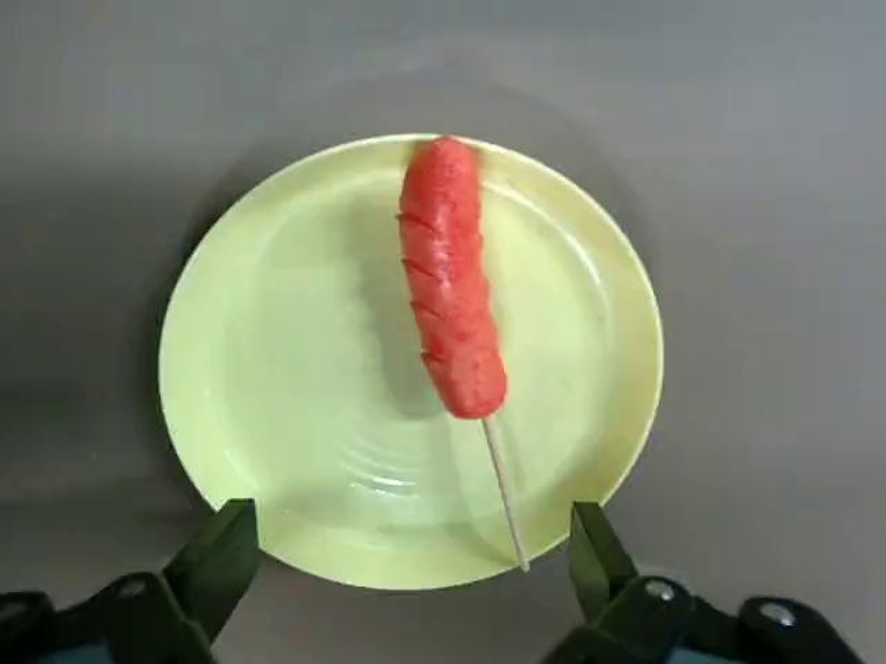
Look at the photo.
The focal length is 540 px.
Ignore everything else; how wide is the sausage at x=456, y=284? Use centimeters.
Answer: 2.5 centimeters
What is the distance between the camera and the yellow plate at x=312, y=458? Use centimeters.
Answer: 21.9 centimeters
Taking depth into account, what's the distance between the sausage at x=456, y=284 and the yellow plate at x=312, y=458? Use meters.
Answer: 0.099 meters
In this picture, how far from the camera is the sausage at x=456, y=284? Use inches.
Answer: 6.9 inches
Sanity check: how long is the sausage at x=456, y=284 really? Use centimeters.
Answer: 9.3 centimeters
